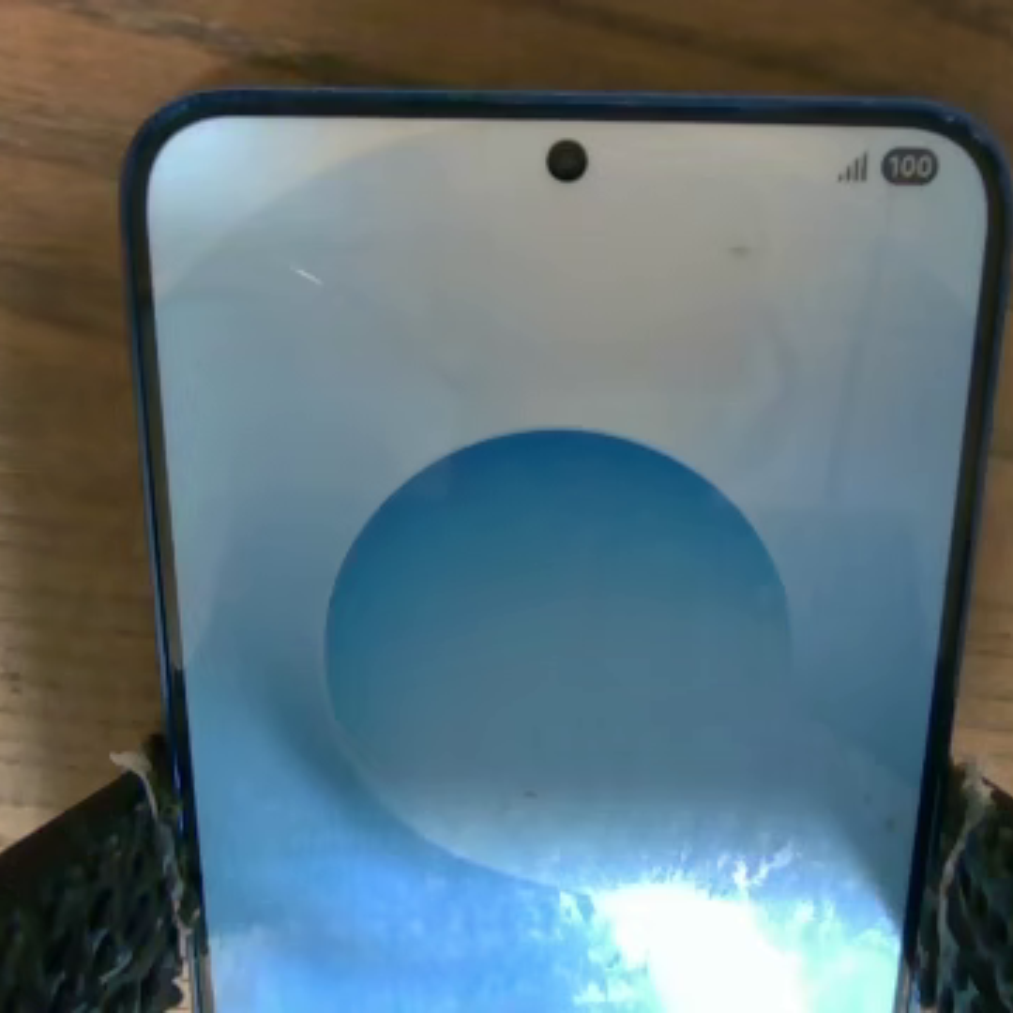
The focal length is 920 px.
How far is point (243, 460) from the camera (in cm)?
8.5
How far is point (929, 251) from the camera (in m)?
0.085
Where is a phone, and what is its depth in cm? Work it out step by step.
Pixel: (569, 336)
Endpoints: (153, 551), (969, 551)
Size in the image = 969 - 153 = 816 px
Physical size: about 8.0 cm
Distance = focal length * physical size / size in the image = 920 * 8.0 / 816 = 9.0 cm
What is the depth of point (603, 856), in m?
0.096
